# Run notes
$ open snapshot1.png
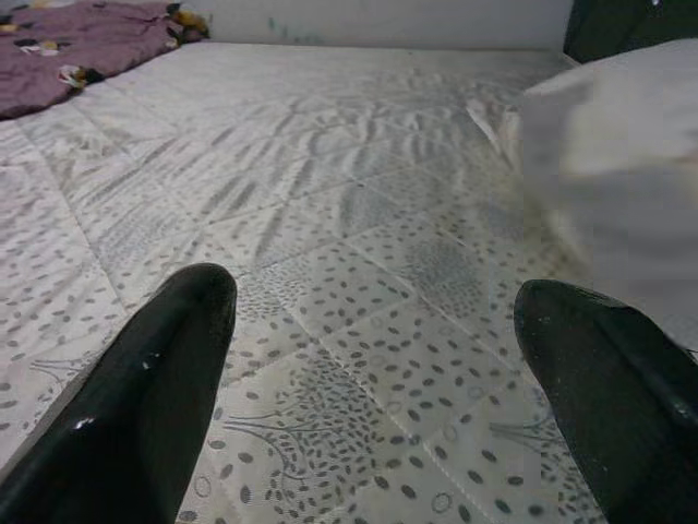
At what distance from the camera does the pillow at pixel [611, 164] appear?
35.6 cm.
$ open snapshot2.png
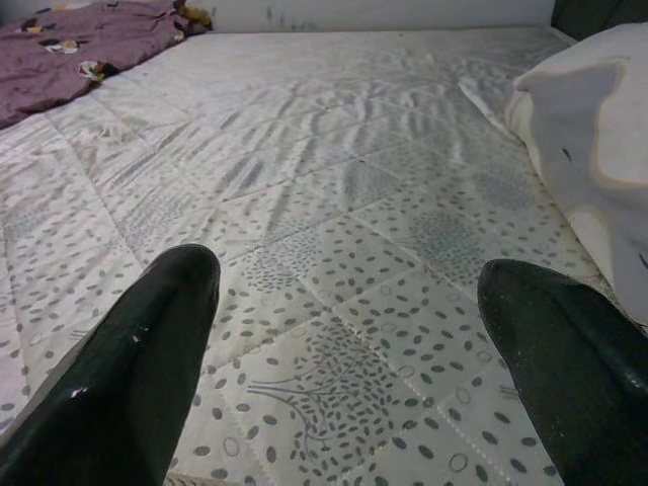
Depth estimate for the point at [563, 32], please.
109.9 cm.
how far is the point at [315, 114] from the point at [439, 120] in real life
20.4 cm.
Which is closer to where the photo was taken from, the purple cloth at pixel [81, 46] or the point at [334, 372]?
The point at [334, 372].
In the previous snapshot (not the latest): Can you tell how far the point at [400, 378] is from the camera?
30.2 cm.
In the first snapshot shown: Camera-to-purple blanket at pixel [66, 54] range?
108.6 cm.
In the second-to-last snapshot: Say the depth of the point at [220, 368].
9.6 cm.
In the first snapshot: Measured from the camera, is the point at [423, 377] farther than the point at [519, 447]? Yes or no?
Yes.
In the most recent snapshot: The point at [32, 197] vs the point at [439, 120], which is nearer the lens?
The point at [32, 197].
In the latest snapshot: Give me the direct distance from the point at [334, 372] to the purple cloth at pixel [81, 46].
127.9 cm.
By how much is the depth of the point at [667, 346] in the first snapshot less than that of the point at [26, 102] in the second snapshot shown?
70.9 cm.
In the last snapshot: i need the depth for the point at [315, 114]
69.1 cm.
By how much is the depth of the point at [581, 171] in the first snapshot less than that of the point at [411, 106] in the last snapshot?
31.6 cm.
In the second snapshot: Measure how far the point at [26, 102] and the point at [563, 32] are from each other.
127.9 cm.
